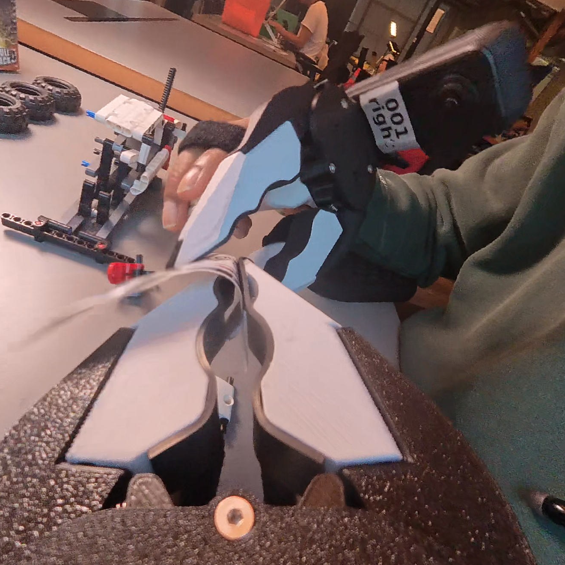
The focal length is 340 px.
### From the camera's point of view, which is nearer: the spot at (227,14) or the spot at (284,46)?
The spot at (227,14)

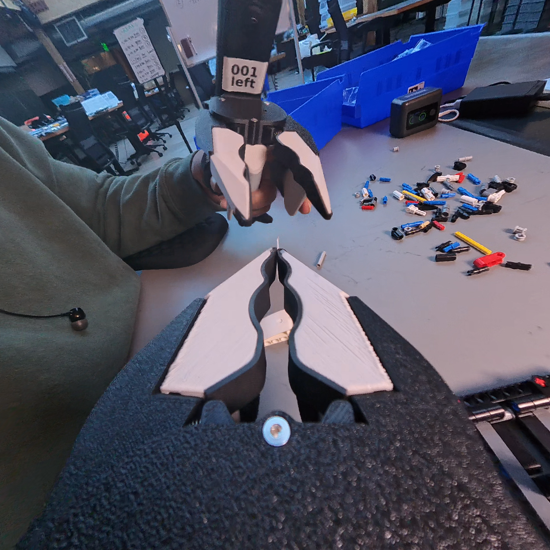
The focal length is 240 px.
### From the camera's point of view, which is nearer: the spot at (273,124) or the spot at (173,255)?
The spot at (273,124)

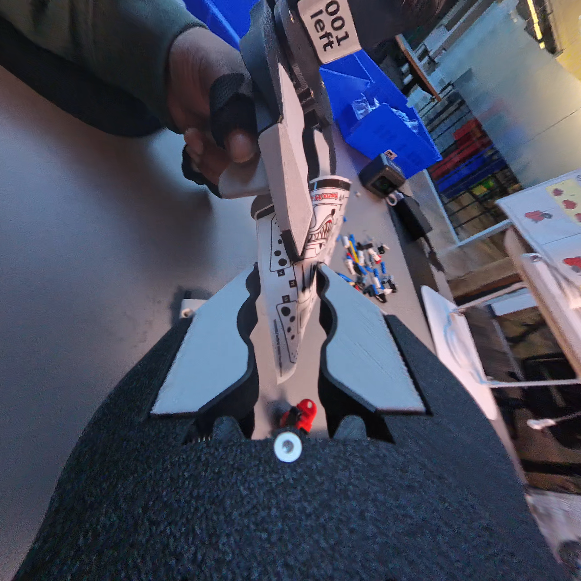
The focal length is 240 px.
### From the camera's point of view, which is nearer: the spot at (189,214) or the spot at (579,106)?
The spot at (189,214)

